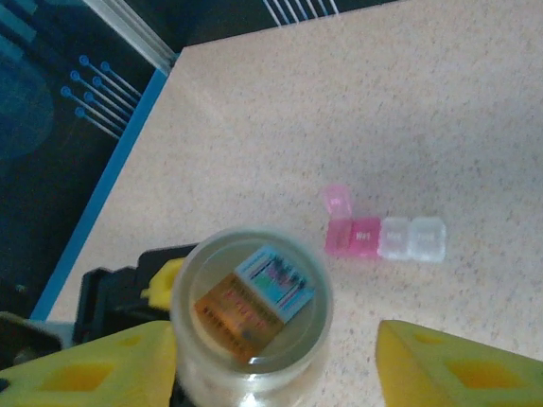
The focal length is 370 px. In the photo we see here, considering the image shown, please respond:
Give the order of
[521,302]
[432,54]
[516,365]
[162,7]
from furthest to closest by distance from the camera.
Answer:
[162,7], [432,54], [521,302], [516,365]

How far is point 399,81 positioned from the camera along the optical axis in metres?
0.456

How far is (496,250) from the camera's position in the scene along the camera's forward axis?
0.324 meters

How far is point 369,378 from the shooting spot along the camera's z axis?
0.332 meters

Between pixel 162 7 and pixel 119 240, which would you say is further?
pixel 162 7

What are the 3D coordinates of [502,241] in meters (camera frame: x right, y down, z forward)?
(0.203, 0.034, 0.323)

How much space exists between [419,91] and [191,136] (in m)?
0.371

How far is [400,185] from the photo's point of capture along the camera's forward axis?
39.7 cm

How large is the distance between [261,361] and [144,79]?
0.847m

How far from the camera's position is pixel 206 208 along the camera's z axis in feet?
1.768

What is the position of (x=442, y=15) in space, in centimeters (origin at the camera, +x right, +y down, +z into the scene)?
(21.6, -23.8, 46.6)

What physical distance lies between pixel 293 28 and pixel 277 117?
0.185 m

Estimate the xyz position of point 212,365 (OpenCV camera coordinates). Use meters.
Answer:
(-0.013, 0.037, 0.084)

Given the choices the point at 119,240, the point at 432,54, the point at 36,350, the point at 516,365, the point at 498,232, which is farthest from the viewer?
the point at 119,240

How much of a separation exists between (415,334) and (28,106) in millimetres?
749

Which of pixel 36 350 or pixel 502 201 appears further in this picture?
pixel 502 201

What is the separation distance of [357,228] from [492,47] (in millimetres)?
257

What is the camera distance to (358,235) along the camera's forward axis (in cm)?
37.3

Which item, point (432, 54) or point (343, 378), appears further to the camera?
point (432, 54)

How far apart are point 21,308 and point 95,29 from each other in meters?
0.747

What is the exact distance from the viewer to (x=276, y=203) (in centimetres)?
47.5

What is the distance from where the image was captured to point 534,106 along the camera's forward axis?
0.359 m

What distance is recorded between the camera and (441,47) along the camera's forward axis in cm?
44.5
